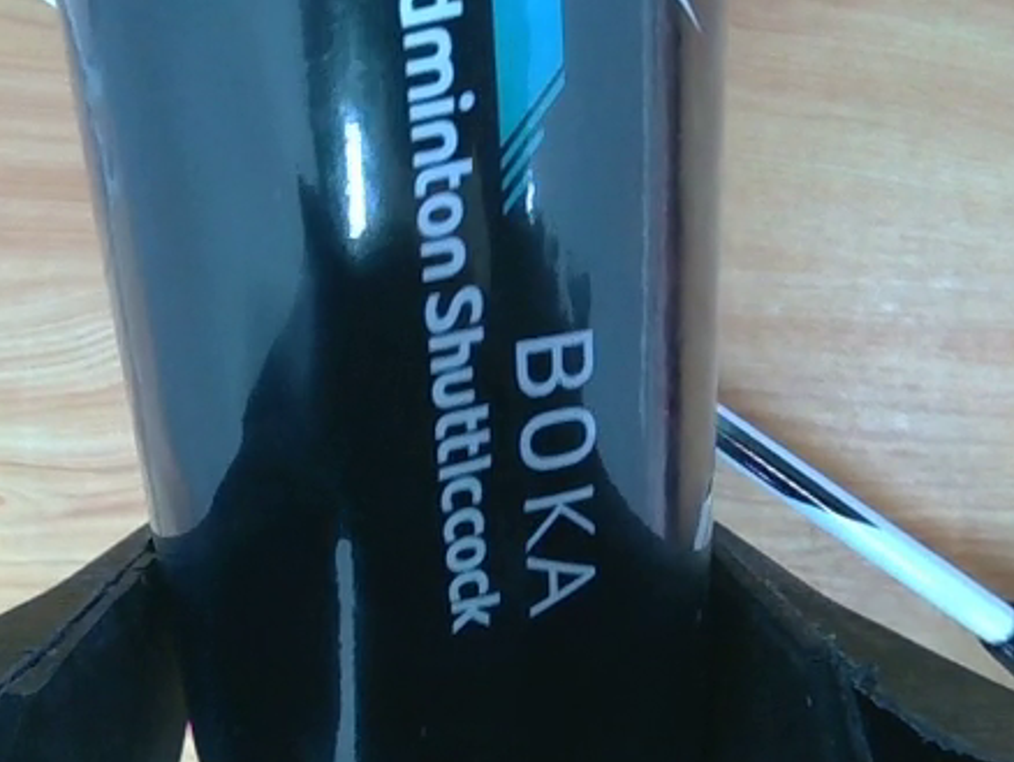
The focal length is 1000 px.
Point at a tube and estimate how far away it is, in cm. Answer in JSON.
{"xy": [397, 31], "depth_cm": 7.4}
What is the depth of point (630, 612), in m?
0.10
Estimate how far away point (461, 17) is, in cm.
7.4
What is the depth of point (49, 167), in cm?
16.3
